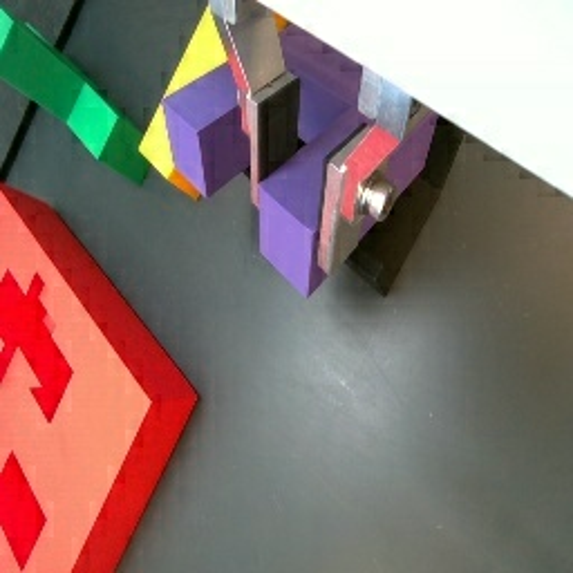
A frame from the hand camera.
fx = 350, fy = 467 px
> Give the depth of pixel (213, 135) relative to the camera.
I'd say 18.7 centimeters.
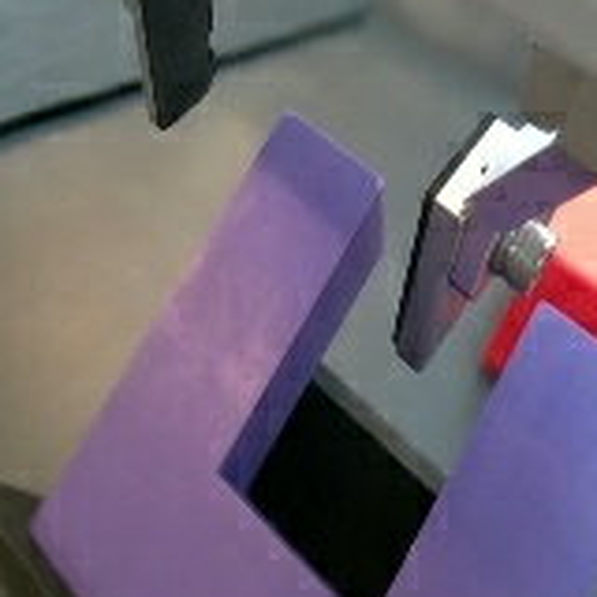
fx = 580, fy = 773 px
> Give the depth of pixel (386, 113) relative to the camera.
I'd say 43.5 centimeters.
